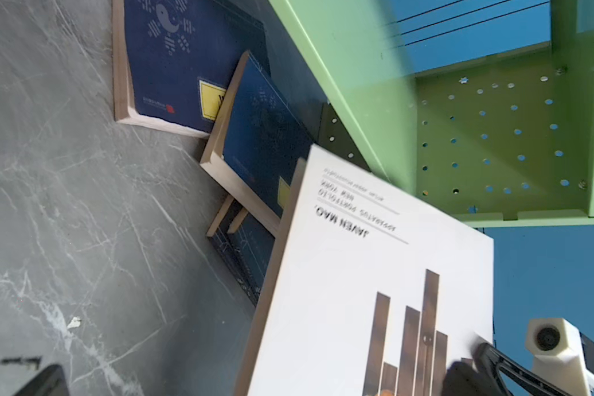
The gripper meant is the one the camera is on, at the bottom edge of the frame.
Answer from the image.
how far to the yellow label at pixel column 212, row 94 from the fingertips
(in centimeters)
roughly 26.7 cm

In the wrist camera image, does the gripper need to move up or down to point straight at the dark navy book at pixel column 189, row 34?
The answer is up.

Sideways, where's the dark navy book at pixel column 189, row 34 compared to the fingertips (centimeters)?
Looks like 5.3 cm left.

distance camera the dark navy book at pixel column 189, row 34
(in centimeters)
It's about 32.1 cm away.

